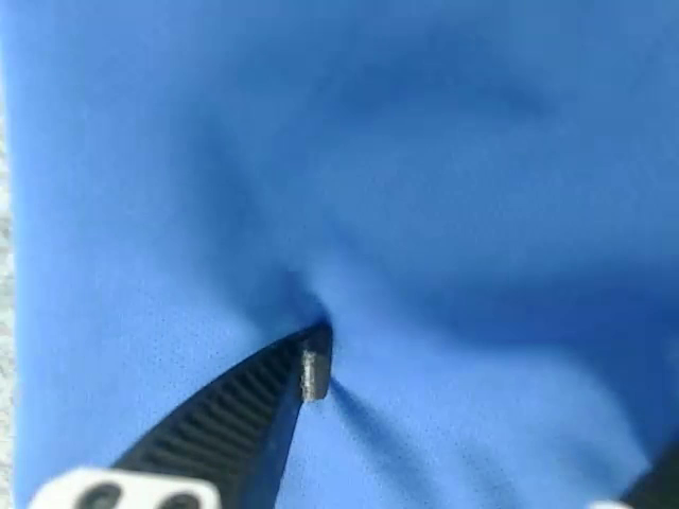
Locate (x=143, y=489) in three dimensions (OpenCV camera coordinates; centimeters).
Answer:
(-3.1, 3.5, 7.2)

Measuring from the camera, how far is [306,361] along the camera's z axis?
11.9cm

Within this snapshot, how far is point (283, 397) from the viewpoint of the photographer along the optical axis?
0.104 meters

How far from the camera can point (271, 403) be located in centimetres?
9.9

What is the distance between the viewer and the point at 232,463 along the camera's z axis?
84 millimetres

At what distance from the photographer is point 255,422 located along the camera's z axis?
94 millimetres

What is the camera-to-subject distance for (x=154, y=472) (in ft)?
0.260

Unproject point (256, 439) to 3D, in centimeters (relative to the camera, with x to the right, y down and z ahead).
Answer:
(-1.8, 3.5, 9.0)

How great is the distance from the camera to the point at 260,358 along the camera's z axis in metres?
0.111

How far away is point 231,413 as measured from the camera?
0.094m

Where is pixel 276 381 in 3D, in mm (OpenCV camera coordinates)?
(-16, 28, 106)

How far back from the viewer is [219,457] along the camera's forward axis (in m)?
0.085
